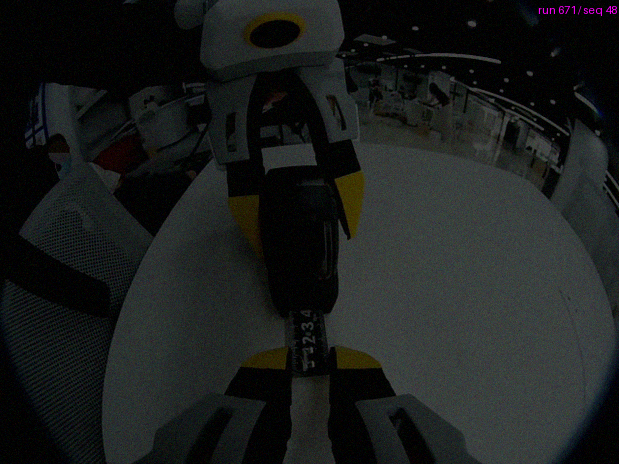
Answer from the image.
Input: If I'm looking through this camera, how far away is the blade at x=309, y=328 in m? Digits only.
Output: 0.126
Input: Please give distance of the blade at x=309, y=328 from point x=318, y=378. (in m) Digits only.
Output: 0.036
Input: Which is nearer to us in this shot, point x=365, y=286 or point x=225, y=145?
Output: point x=225, y=145
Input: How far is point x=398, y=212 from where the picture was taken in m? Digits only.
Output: 0.234
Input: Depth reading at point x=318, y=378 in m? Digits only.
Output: 0.114
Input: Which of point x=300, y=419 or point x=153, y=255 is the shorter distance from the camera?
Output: point x=300, y=419
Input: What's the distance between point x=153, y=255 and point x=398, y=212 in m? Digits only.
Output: 0.307
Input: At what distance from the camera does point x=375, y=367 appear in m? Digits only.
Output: 0.077
